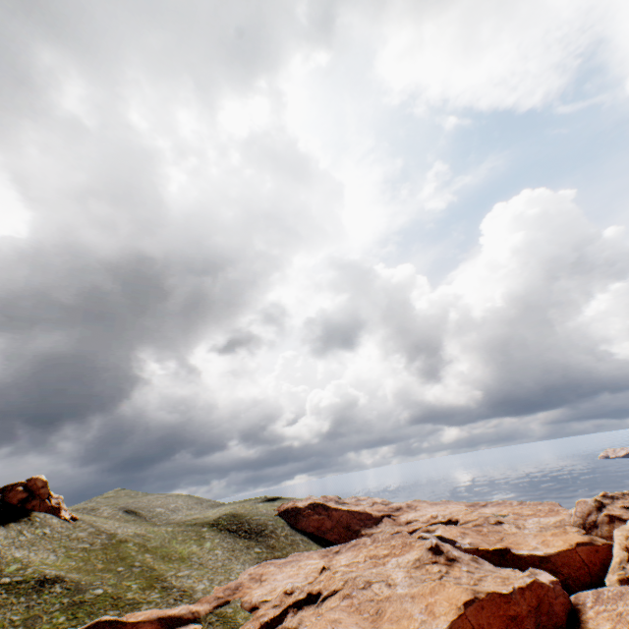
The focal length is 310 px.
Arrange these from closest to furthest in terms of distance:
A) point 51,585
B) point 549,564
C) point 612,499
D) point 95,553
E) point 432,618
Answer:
1. point 432,618
2. point 51,585
3. point 549,564
4. point 95,553
5. point 612,499

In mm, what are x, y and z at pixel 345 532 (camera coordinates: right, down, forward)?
(7131, 50140, 72438)

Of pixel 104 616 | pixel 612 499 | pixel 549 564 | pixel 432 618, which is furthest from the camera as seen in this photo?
pixel 612 499

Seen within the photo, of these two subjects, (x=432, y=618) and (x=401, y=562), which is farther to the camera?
(x=401, y=562)

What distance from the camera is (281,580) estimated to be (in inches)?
1956

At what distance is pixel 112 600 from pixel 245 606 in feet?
59.8

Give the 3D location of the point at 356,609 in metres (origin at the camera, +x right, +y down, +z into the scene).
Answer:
(5.02, 35.51, 37.81)

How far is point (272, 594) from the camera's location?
45938 mm

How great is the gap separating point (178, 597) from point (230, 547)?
16.9 m

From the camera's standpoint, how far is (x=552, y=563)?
161 ft

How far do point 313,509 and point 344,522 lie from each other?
800 centimetres

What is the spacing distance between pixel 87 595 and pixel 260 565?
25.3 m

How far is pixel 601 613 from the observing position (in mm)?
37062

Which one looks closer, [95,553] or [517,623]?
[517,623]

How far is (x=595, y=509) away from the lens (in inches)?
2490

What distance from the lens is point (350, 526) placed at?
74.9 meters

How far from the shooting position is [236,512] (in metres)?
77.9

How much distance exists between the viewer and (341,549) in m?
60.3

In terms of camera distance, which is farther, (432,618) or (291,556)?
(291,556)

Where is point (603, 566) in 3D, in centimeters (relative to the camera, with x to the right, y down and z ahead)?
(4472, 3895, 4859)

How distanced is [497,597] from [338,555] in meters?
31.5

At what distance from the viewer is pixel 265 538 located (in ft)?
217

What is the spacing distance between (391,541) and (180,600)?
3685 cm
